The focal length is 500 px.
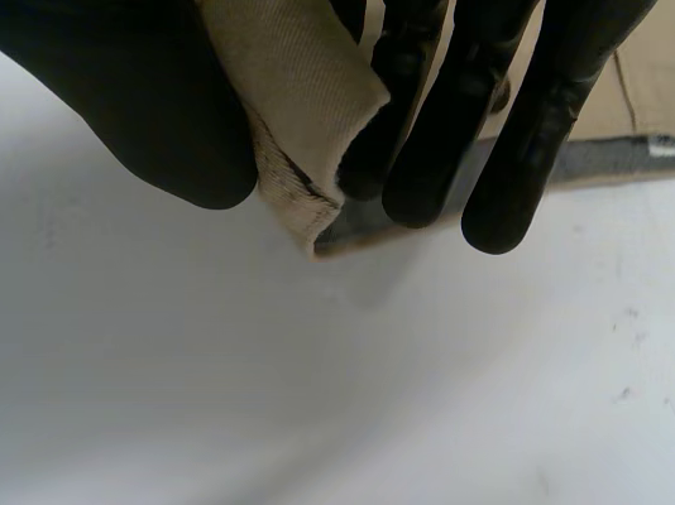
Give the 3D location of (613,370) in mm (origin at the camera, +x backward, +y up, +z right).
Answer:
(-203, -48, 113)

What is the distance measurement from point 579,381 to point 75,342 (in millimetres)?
178

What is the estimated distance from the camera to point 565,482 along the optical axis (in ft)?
0.61

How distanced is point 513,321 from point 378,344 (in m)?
0.06

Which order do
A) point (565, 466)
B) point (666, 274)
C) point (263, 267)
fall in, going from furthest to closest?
point (666, 274), point (565, 466), point (263, 267)

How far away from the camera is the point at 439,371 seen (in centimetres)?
17.2

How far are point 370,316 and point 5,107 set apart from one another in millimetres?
122

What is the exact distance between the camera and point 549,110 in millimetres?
115

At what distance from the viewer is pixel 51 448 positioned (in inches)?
5.01

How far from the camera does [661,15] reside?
0.840ft

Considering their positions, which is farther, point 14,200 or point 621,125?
point 621,125

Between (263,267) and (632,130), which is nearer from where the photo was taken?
(263,267)

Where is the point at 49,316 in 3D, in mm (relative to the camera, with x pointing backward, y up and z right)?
(-131, -17, -76)

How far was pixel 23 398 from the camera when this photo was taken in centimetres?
12.6

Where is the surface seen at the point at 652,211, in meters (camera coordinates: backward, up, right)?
(-0.229, 0.019, 0.147)

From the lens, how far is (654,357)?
213 mm

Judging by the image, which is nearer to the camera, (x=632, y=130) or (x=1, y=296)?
(x=1, y=296)

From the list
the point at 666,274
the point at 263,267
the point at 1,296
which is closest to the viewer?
the point at 1,296

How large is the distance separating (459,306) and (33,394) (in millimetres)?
133

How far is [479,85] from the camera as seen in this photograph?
0.407 feet

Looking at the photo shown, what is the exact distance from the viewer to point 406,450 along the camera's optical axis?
0.16 m

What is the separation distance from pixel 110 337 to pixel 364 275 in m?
0.08
